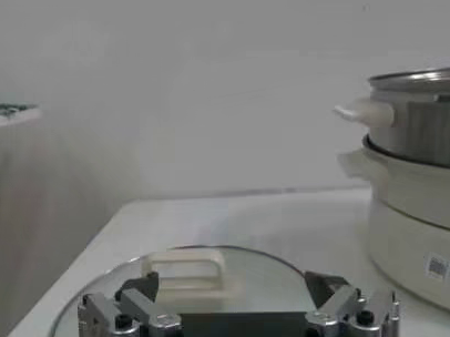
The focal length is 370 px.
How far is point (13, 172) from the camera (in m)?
0.788
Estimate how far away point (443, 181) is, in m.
0.313
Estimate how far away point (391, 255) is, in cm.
38.6
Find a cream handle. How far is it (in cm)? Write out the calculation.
Location: (369, 112)
Endpoints: (340, 105), (393, 119)
Size in pixels = √((393 - 340)² + (119 - 105)²) = 55 px
Actual size ≈ 5.8 cm
Distance from the camera = focal length · actual size / size in pixels = 370 · 5.8 / 55 = 39.0 cm
